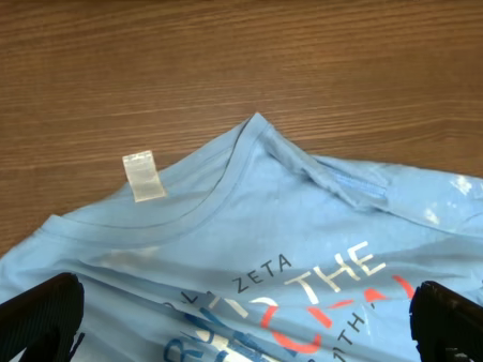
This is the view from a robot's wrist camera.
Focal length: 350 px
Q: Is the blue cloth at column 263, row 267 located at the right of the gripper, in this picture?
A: yep
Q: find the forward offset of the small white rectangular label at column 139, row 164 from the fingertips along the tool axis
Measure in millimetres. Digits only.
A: 219
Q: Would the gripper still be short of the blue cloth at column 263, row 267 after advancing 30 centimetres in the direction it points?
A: nope
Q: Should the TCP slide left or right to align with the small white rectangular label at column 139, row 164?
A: left
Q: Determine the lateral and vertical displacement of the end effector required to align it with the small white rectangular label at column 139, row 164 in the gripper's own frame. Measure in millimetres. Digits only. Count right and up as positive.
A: [-100, -64]
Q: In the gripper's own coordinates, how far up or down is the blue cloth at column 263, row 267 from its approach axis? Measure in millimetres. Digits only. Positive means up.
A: -148
